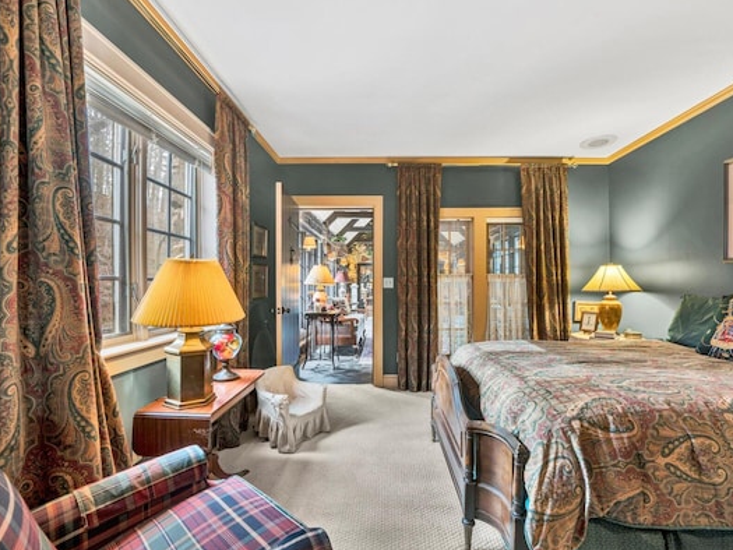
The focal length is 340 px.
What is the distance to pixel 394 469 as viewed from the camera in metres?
2.23

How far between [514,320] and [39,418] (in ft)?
12.9

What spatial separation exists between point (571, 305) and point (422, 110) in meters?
2.77

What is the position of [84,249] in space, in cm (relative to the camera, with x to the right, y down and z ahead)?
(-98, -9, 124)

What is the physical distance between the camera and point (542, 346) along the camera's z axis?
7.51 ft

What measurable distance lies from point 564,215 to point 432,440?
283 cm

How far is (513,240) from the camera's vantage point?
3995 millimetres

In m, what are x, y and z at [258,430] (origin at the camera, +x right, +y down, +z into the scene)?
(-0.80, 1.18, 2.64)

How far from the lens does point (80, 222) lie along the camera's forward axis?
3.92ft

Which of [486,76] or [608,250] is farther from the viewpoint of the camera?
[608,250]

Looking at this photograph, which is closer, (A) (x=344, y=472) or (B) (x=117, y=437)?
(B) (x=117, y=437)

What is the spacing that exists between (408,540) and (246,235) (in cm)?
229

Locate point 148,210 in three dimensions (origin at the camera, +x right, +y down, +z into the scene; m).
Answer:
(-1.23, -0.37, 2.00)

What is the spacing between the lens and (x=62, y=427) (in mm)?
1117

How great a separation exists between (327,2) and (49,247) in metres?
1.59

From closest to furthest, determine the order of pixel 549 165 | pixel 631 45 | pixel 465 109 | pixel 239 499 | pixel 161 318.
pixel 239 499 → pixel 161 318 → pixel 631 45 → pixel 465 109 → pixel 549 165

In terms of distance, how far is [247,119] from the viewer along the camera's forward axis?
2.94 metres

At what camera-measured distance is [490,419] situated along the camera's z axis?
160 centimetres

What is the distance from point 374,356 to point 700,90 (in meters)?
3.65

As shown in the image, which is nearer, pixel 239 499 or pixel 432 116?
pixel 239 499

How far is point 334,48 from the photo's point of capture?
2012 mm

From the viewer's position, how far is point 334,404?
3386 mm

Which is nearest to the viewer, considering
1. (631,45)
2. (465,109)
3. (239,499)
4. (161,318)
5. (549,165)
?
(239,499)
